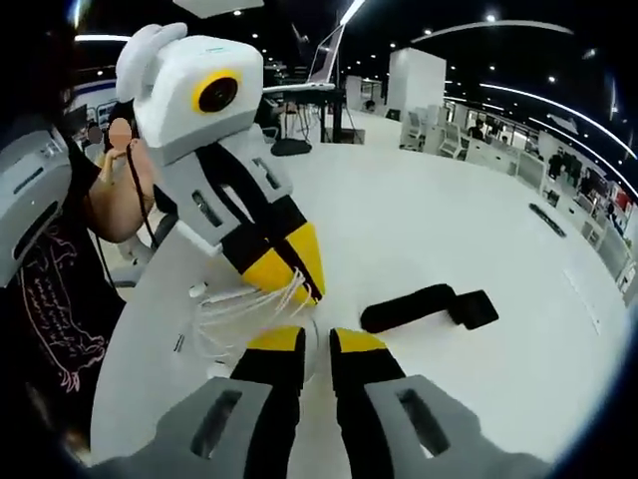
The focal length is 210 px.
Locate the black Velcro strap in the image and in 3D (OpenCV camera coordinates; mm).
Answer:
[428, 306], at (72, 44, 118)

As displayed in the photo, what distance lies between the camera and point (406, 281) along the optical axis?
171mm

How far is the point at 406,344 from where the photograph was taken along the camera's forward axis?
122 millimetres

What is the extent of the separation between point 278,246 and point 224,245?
3.7 cm

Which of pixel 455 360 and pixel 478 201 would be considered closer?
pixel 455 360

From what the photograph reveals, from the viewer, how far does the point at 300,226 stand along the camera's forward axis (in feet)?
0.460

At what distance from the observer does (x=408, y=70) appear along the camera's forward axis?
2944mm

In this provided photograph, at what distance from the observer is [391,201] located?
0.288 m

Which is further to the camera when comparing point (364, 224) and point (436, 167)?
point (436, 167)

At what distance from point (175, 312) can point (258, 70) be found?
17.6cm

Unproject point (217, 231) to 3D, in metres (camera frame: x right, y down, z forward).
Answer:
(-0.057, -0.004, 0.113)

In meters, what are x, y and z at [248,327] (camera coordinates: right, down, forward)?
(-0.047, 0.061, 0.130)

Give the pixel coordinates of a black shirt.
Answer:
(45,289)

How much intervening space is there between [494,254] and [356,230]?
18.8 cm

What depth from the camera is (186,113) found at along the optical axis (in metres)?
0.076

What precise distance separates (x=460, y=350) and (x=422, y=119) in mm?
4351

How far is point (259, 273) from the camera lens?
0.407ft

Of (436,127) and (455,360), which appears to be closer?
(455,360)

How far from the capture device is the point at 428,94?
10.317 ft
